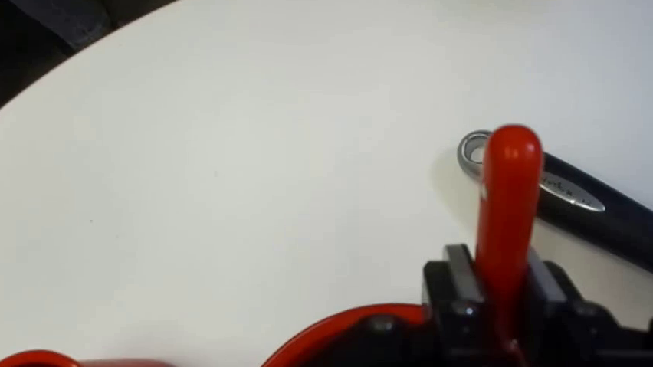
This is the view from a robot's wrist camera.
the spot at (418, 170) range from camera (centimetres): 30.2
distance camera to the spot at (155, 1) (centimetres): 145.5
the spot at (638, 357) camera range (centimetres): 9.7
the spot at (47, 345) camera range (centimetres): 36.3
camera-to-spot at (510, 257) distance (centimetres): 14.1
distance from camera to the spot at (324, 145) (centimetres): 32.7
